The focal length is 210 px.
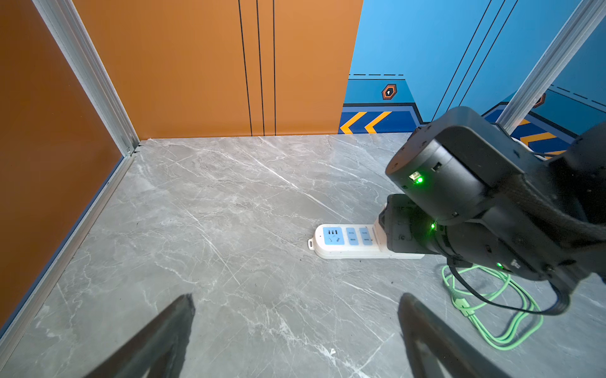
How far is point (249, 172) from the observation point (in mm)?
509

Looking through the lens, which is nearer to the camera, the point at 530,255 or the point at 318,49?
the point at 530,255

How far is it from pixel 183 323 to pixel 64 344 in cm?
33.8

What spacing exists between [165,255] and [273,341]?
219 millimetres

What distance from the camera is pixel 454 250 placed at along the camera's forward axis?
19.6 cm

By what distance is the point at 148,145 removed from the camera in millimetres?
561

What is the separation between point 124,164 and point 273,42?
44.5cm

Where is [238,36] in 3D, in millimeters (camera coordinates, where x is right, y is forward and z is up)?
(-133, 484, 319)

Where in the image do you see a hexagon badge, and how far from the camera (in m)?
(389, 91), 0.624 m

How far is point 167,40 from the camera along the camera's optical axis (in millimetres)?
469

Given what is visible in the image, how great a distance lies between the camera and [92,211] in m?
0.410

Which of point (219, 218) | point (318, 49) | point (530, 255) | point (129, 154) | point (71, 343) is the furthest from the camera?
point (129, 154)

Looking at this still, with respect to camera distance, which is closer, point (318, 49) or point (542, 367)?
point (542, 367)

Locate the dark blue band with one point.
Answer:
(401, 123)

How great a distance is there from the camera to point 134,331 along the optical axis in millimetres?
280

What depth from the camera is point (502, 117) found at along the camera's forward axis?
2.384 feet

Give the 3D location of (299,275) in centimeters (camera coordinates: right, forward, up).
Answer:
(0.4, 34.4, -13.6)

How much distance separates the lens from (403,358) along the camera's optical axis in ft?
0.904

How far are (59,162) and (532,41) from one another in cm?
115.9
